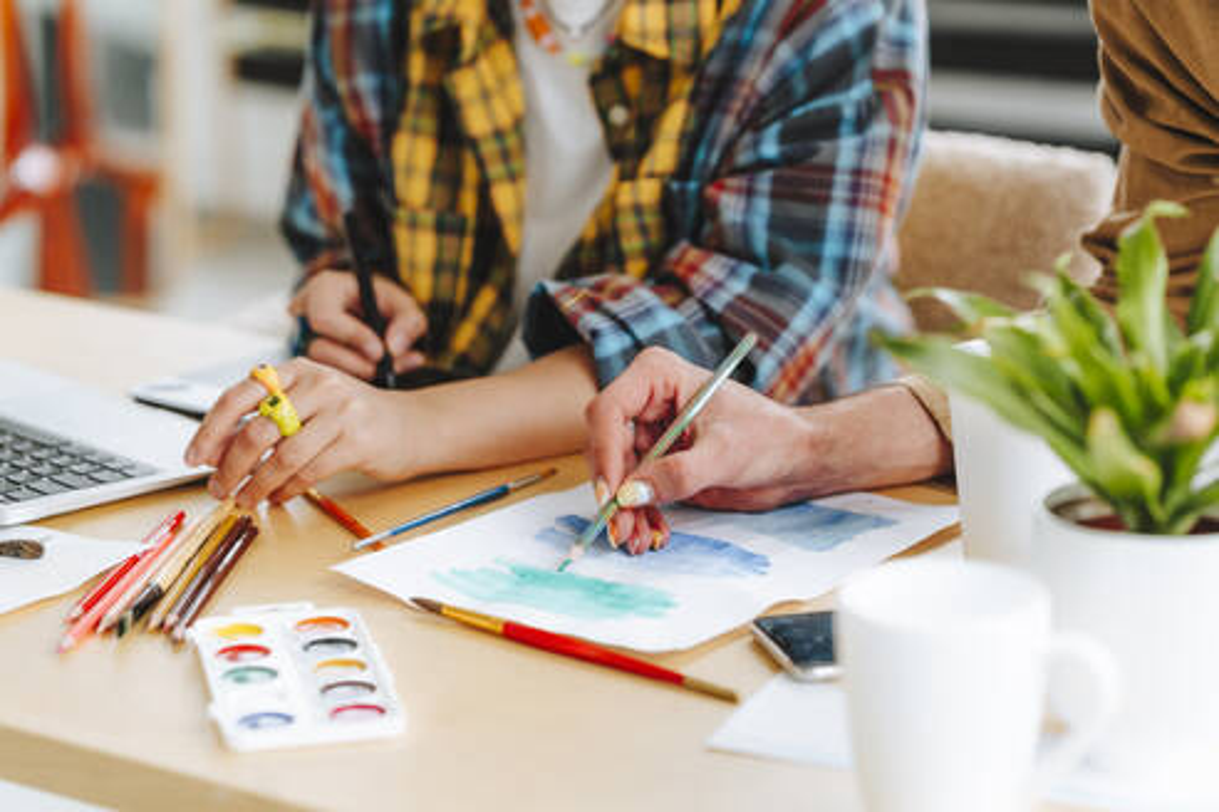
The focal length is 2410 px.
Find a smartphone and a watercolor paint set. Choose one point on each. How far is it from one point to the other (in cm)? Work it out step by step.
Smartphone: pixel (801, 644), depth ≈ 126.1 cm
Watercolor paint set: pixel (296, 677), depth ≈ 122.5 cm
Difference in the image plane ≈ 26.0 cm
Depth difference = 126.1 - 122.5 = 3.6 cm
Total distance = √(difference in the image plane² + depth difference²) = √(26.0² + 3.6²) = 26.2 cm
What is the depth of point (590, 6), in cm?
187.8
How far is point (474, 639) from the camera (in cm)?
129.5
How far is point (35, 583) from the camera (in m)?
1.36
